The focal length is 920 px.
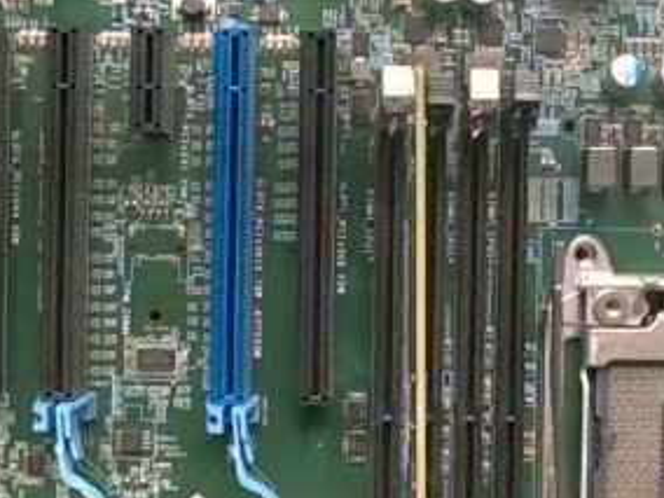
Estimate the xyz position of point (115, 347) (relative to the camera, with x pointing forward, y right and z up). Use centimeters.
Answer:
(23.1, -5.4, -2.4)

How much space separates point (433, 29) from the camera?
230 mm

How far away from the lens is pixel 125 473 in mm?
232

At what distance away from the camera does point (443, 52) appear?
23.0cm

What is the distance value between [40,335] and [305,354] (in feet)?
0.22

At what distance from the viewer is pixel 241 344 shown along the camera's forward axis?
221mm

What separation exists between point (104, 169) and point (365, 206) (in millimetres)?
66

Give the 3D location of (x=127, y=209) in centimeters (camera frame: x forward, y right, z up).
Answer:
(23.1, -5.1, 1.0)

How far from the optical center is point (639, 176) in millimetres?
224

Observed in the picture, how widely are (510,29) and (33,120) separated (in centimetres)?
12.2

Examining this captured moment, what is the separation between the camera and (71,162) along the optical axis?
22.2cm

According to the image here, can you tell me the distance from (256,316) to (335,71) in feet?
0.21

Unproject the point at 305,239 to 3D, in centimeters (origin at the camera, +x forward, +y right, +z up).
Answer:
(22.7, -0.6, 0.2)

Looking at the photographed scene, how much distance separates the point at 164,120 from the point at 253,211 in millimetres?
31

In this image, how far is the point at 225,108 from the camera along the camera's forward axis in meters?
0.22

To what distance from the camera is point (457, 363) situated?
229 millimetres

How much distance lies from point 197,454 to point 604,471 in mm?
102

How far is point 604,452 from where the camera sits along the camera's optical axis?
0.23 metres
